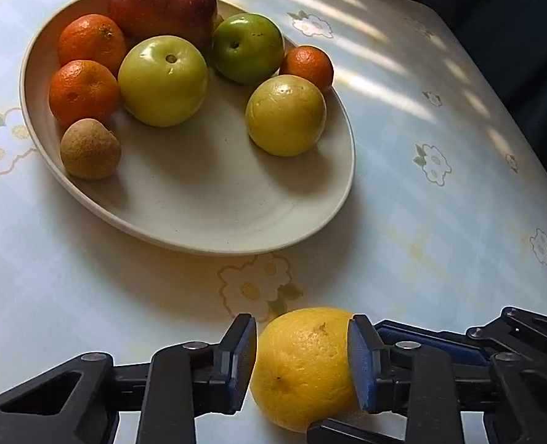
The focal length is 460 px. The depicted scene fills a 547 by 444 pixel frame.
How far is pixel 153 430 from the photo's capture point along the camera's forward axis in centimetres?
7.0

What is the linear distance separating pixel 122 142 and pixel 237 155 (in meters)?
0.067

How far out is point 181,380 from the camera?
0.088 meters

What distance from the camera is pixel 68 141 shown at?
189 millimetres

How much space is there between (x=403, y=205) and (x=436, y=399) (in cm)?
25.3

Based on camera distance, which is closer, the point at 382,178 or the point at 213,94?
the point at 213,94

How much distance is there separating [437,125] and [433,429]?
0.376 m

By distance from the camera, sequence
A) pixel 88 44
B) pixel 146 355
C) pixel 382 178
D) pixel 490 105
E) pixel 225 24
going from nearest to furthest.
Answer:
pixel 146 355 → pixel 88 44 → pixel 225 24 → pixel 382 178 → pixel 490 105

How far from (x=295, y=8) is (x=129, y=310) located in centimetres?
32.1

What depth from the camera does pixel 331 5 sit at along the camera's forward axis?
43.0cm

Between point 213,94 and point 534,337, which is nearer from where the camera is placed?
point 534,337

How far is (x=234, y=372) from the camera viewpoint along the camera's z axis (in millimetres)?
105

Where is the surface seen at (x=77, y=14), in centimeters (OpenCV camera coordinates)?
(-11.5, -11.9, 23.0)

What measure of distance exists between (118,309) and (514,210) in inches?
14.32

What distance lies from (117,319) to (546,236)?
40.6 centimetres

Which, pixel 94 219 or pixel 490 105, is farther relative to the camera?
pixel 490 105

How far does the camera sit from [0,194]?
0.187 m

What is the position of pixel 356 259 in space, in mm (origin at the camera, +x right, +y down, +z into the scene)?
(49, 23, 270)

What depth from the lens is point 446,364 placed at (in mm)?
92

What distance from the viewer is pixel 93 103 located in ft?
0.661

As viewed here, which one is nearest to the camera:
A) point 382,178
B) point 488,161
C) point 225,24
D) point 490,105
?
point 225,24

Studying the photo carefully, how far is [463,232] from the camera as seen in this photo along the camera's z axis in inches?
13.25

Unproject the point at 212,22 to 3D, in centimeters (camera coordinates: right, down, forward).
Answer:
(-3.7, -11.6, 25.0)
